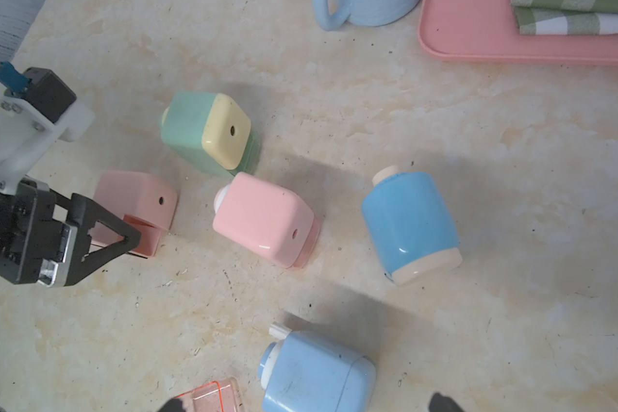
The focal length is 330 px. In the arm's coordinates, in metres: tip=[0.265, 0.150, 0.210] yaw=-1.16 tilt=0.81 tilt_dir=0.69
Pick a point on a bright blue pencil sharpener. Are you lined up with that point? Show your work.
Bright blue pencil sharpener: pixel (315, 375)
Where the gripper would land, going straight down: (367, 363)
Offset right in the picture ~ -0.032 m
Offset up in the picture ~ -0.007 m
Picture right, in the arm's axes = (cos(yaw), sin(yaw)) = (cos(-1.16), sin(-1.16)) = (0.399, -0.917)
Picture up, in the arm's axes = (-sin(yaw), cos(yaw)) = (0.917, 0.399)
Move = offset right * picture right + offset up * picture up = -0.032 * (0.399, -0.917) + (-0.007) * (0.917, 0.399) = (-0.019, 0.027) m
New position = tip + move = (0.265, 0.150) + (-0.019, 0.027) = (0.246, 0.177) m
Distance to move = sqrt((-0.019)**2 + 0.027**2) = 0.033 m
Lined up (within 0.02 m)? 0.033 >= 0.02, so no
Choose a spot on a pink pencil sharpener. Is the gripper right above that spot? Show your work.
Pink pencil sharpener: pixel (264, 216)
Where the gripper would land, going straight down: (367, 363)
Offset right in the picture ~ -0.075 m
Offset up in the picture ~ 0.098 m
Picture right, in the arm's axes = (cos(yaw), sin(yaw)) = (cos(-1.16), sin(-1.16)) = (0.399, -0.917)
Picture up, in the arm's axes = (-sin(yaw), cos(yaw)) = (0.917, 0.399)
Move = offset right * picture right + offset up * picture up = -0.075 * (0.399, -0.917) + 0.098 * (0.917, 0.399) = (0.060, 0.108) m
New position = tip + move = (0.265, 0.150) + (0.060, 0.108) = (0.325, 0.258) m
Distance to move = sqrt(0.060**2 + 0.108**2) = 0.124 m
Lined up (within 0.02 m)? 0.124 >= 0.02, so no
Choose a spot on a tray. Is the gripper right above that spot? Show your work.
Tray: pixel (468, 29)
Where the gripper would land, going straight down: (367, 363)
Offset right in the picture ~ 0.106 m
Offset up in the picture ~ 0.290 m
Picture right, in the arm's axes = (cos(yaw), sin(yaw)) = (cos(-1.16), sin(-1.16)) = (0.399, -0.917)
Picture up, in the arm's axes = (-sin(yaw), cos(yaw)) = (0.917, 0.399)
Move = offset right * picture right + offset up * picture up = 0.106 * (0.399, -0.917) + 0.290 * (0.917, 0.399) = (0.308, 0.019) m
New position = tip + move = (0.265, 0.150) + (0.308, 0.019) = (0.573, 0.169) m
Distance to move = sqrt(0.308**2 + 0.019**2) = 0.309 m
Lined up (within 0.02 m)? 0.309 >= 0.02, so no
